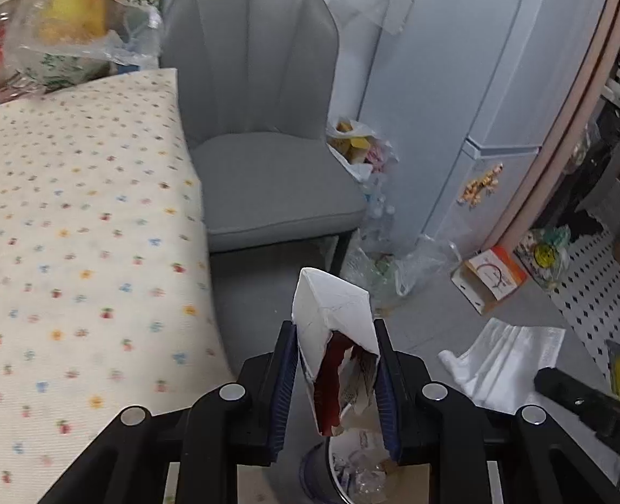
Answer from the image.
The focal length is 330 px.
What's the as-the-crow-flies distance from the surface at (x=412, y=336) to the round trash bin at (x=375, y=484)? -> 56.9cm
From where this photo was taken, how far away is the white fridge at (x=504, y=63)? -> 61.7cm
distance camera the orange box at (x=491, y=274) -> 113.9cm
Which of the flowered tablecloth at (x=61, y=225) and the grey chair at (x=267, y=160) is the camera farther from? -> the grey chair
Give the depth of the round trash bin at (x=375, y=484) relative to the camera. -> 55.6cm
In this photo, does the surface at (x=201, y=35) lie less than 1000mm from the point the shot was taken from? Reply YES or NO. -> YES
